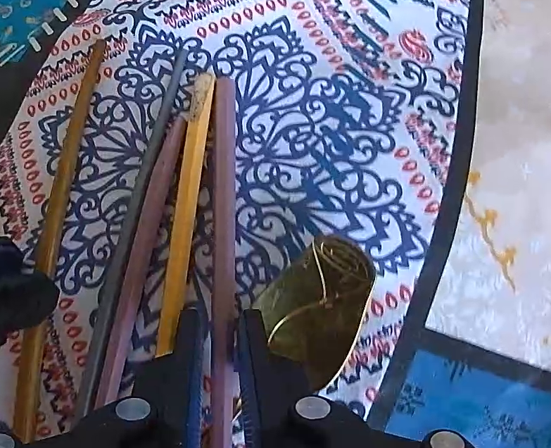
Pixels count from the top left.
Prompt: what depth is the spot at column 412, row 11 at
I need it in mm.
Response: 164 millimeters

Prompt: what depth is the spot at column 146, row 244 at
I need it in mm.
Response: 134 millimeters

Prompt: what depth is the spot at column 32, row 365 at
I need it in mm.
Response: 123 millimeters

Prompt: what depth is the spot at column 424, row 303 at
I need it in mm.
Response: 130 millimeters

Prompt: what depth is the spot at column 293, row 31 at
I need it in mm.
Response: 161 millimeters

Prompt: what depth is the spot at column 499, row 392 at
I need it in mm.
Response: 122 millimeters

